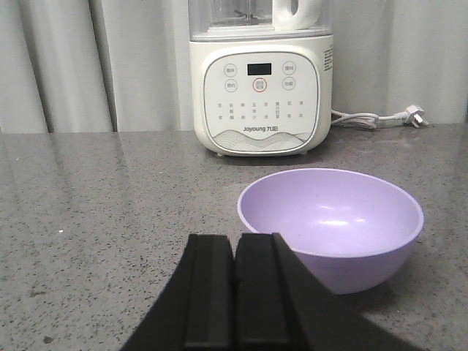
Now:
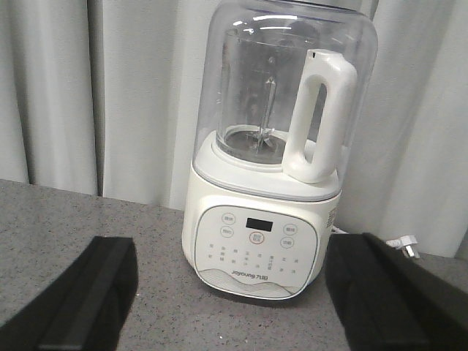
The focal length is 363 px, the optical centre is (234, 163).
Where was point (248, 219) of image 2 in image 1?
[249, 66]
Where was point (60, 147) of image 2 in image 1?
[72, 89]
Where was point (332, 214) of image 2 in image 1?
[327, 56]
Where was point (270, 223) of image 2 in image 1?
[269, 65]
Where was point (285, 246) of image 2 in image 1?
[288, 88]
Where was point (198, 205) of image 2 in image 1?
[201, 69]
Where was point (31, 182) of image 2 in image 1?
[50, 131]
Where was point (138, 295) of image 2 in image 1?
[161, 172]
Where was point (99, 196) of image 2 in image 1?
[115, 131]
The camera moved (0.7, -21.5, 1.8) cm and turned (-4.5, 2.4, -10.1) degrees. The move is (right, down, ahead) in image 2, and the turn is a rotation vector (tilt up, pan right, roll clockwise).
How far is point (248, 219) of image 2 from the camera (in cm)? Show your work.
Match in image 1: (249, 66)
Lens distortion: small
Corrected for the turn = (249, 66) rotated by (4.5, -2.4, 10.1) degrees = (254, 38)
Disparity in y = 38 - 219 = -181 px
Pixels from centre = 38 - 163 = -125 px
Depth = (focal length · move down - pixels from centre · move ahead) / disparity = (363 · (-21.5) - (-125) · 1.8) / (-181) = (-7804.5 - (-225)) / (-181) = -7579.5 / (-181) = 41.9 cm
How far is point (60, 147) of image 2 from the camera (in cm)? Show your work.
Match in image 1: (72, 89)
Lens distortion: small
Corrected for the turn = (72, 89) rotated by (4.5, -2.4, 10.1) degrees = (68, 27)
Disparity in y = 27 - 147 = -120 px
Pixels from centre = 27 - 163 = -136 px
Depth = (focal length · move down - pixels from centre · move ahead) / disparity = (363 · (-21.5) - (-136) · 1.8) / (-120) = (-7804.5 - (-244.8)) / (-120) = -7559.7 / (-120) = 63.0 cm
